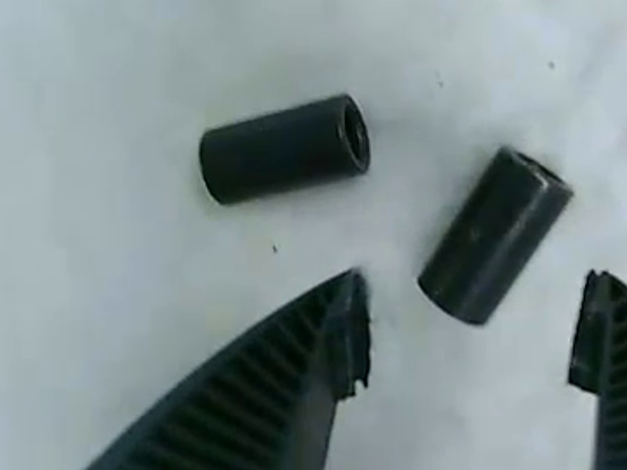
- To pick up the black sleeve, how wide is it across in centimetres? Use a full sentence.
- Measured across, the black sleeve comes to 1.8 centimeters.
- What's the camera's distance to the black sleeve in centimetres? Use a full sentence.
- Seen from the camera, the black sleeve lies at a depth of 16.7 centimeters.
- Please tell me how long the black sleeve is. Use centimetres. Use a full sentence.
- In real life, the black sleeve is about 3.8 centimeters long.
